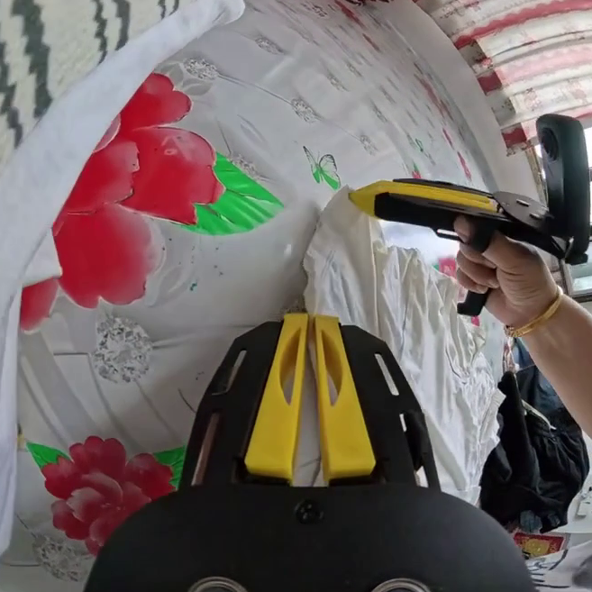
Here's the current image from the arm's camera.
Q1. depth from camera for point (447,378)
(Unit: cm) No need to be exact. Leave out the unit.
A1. 31

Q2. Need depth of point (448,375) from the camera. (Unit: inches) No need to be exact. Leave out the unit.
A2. 12

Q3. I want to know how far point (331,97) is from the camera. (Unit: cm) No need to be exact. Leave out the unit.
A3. 27

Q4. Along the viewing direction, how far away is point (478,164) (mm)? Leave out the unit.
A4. 1125

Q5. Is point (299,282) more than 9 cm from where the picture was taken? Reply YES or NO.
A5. YES.

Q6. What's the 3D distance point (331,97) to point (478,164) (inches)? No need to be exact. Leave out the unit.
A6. 56

